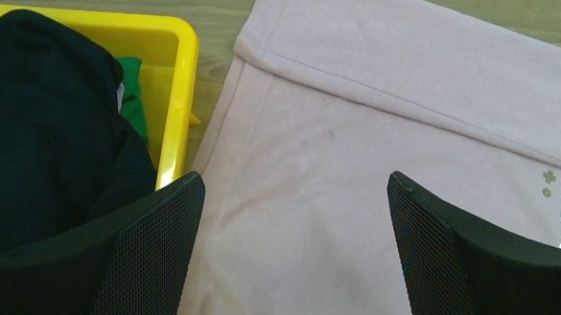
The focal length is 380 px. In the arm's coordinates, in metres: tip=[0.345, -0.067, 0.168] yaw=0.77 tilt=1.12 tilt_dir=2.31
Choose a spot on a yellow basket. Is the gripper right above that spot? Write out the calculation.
Yellow basket: pixel (163, 40)
Where the gripper would land: (292, 204)
Error right in the image ≈ -0.094 m
Error up in the image ≈ 0.114 m
Image right, in the arm's axes = (cos(yaw), sin(yaw)) = (cos(0.77), sin(0.77)) = (0.718, 0.696)
Image up, in the arm's axes = (-sin(yaw), cos(yaw)) = (-0.696, 0.718)
Move = error right × image right + error up × image up = -0.094 × (0.718, 0.696) + 0.114 × (-0.696, 0.718) = (-0.147, 0.016) m
New position = tip + move = (0.345, -0.067) + (-0.147, 0.016) = (0.198, -0.051) m
Length of the move = √((-0.147)² + 0.016²) = 0.148 m
Lined up (within 0.02 m)? 0.148 ≥ 0.02, so no
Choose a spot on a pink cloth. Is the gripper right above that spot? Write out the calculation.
Pink cloth: pixel (359, 81)
Where the gripper would land: (292, 204)
Error right in the image ≈ 0.055 m
Error up in the image ≈ 0.100 m
Image right, in the arm's axes = (cos(yaw), sin(yaw)) = (cos(0.77), sin(0.77)) = (0.718, 0.696)
Image up, in the arm's axes = (-sin(yaw), cos(yaw)) = (-0.696, 0.718)
Move = error right × image right + error up × image up = 0.055 × (0.718, 0.696) + 0.100 × (-0.696, 0.718) = (-0.030, 0.110) m
New position = tip + move = (0.345, -0.067) + (-0.030, 0.110) = (0.315, 0.043) m
Length of the move = √((-0.030)² + 0.110²) = 0.114 m
Lined up (within 0.02 m)? 0.114 ≥ 0.02, so no
